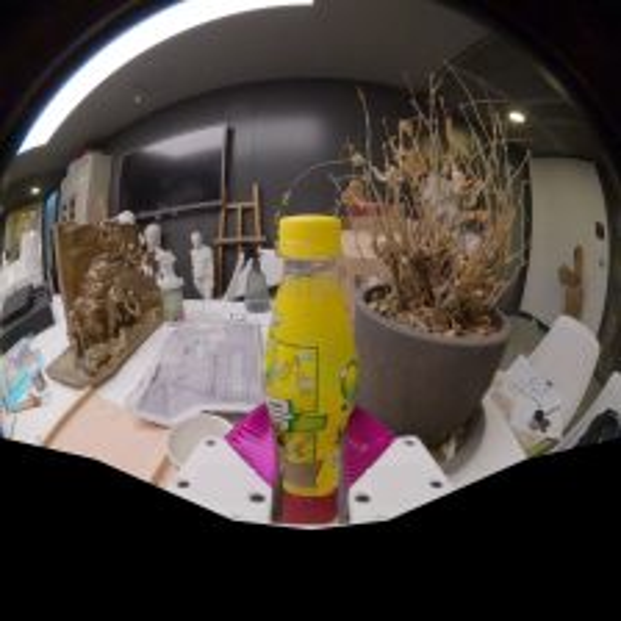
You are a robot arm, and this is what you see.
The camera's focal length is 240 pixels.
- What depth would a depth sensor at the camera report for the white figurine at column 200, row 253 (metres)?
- 2.044 metres
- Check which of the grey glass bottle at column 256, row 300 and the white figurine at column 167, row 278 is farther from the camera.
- The grey glass bottle
